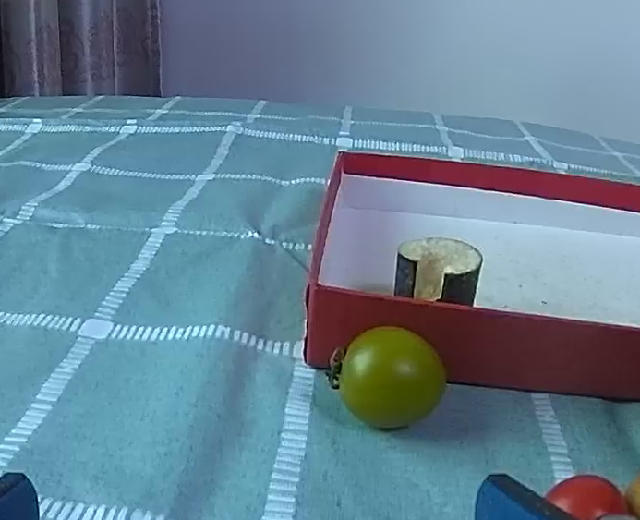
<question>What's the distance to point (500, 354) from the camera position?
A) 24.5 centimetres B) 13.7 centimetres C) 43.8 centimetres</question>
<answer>A</answer>
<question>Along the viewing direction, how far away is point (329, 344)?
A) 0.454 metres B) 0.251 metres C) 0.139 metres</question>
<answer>B</answer>
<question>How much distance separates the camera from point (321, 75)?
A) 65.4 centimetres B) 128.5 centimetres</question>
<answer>B</answer>
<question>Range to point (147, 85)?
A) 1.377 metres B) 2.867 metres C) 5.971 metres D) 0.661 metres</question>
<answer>A</answer>
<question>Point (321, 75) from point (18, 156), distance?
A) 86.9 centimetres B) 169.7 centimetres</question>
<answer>A</answer>
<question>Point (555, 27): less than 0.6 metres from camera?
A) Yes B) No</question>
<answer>B</answer>
